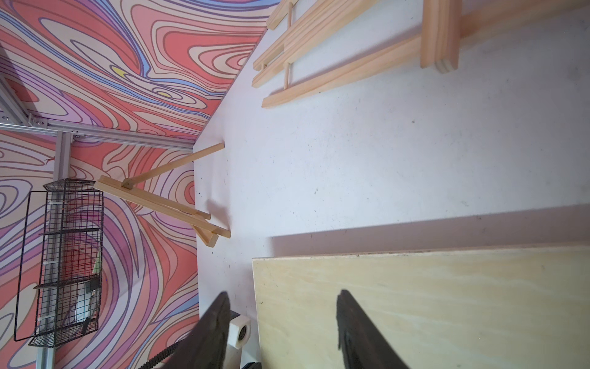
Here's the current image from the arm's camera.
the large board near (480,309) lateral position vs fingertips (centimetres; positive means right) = +12.6
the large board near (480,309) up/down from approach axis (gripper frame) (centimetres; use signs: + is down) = +3.9
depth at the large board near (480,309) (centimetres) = 13.3
